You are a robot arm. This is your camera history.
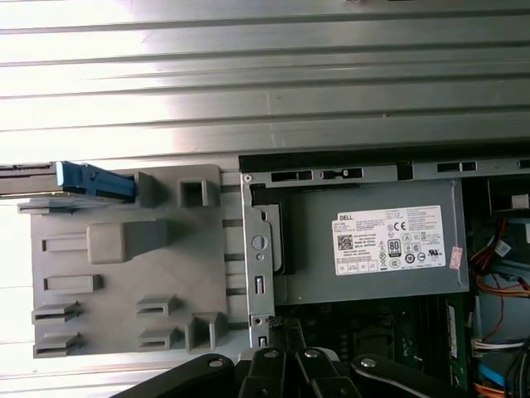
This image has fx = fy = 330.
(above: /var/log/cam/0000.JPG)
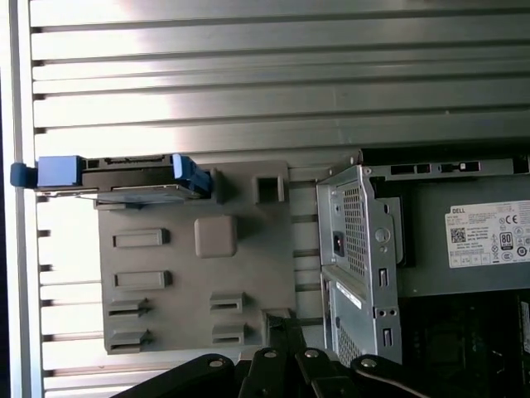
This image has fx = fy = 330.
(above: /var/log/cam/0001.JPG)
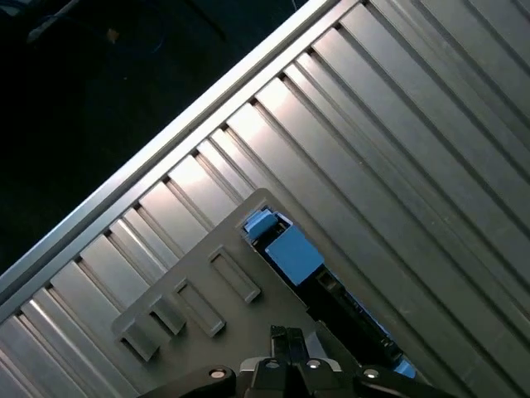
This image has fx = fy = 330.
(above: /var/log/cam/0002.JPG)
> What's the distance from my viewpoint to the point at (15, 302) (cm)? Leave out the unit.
32.1
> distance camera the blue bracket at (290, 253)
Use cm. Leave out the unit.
17.4
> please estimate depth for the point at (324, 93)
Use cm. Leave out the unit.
33.7
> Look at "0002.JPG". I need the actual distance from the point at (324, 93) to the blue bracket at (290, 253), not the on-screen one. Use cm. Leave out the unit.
22.0
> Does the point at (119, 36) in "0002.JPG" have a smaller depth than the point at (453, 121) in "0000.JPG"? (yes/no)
no
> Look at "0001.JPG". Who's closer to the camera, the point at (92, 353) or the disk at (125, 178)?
disk at (125, 178)
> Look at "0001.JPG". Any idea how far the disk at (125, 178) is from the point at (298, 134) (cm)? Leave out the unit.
21.8
